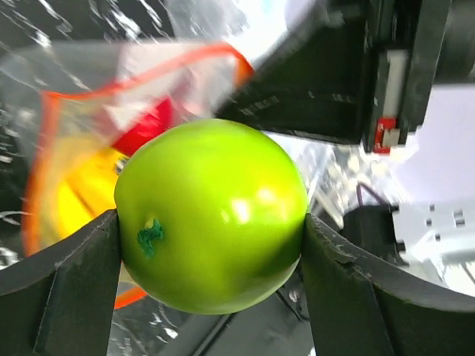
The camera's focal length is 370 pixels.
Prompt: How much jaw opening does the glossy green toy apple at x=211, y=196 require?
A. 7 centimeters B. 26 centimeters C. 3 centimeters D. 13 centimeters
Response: A

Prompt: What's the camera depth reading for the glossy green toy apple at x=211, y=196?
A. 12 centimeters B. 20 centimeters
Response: A

